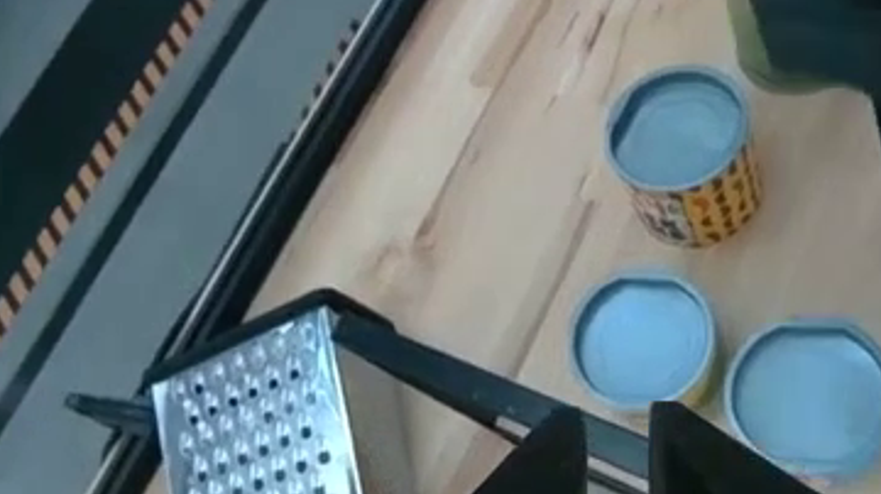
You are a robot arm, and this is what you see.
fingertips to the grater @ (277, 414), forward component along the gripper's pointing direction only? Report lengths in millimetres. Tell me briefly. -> Around 266 mm to go.
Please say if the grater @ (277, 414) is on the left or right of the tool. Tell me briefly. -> It's left for the grater @ (277, 414).
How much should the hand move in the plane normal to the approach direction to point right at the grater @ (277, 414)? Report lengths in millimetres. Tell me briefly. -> Shift 145 mm to the left and 138 mm down.
